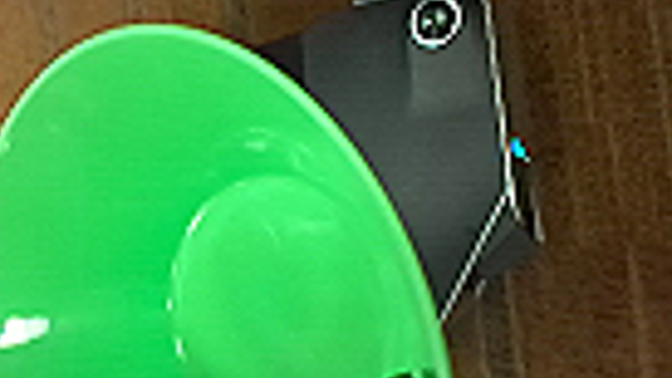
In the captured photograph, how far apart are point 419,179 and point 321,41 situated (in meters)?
0.21

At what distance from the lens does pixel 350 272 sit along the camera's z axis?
152 mm

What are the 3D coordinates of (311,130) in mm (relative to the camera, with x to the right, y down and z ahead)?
(-7, -18, 138)

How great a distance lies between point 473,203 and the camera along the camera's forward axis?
454mm

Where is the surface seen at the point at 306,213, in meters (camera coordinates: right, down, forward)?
(-0.011, 0.009, 0.163)

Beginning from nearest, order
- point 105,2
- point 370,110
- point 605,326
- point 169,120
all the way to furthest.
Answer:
point 169,120
point 370,110
point 605,326
point 105,2

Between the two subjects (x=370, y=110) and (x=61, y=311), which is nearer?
(x=61, y=311)

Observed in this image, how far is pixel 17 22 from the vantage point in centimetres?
127.8

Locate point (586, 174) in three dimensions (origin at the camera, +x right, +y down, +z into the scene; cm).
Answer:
(38.2, -2.2, 66.4)

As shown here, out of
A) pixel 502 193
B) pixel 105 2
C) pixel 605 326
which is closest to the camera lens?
pixel 502 193

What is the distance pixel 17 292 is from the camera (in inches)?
6.77

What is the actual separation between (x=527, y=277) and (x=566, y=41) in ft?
1.22

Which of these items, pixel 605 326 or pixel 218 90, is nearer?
pixel 218 90

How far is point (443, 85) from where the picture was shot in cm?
47.2

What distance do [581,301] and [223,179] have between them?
0.68 m

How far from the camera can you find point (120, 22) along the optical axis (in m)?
1.09

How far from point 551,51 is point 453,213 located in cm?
38.1

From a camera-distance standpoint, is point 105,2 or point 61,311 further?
point 105,2

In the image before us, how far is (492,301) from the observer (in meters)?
0.73

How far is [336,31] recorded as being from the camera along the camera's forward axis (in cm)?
53.4

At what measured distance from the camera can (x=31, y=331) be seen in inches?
6.75

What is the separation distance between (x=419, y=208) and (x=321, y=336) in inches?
13.37

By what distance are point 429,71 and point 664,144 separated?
405 mm
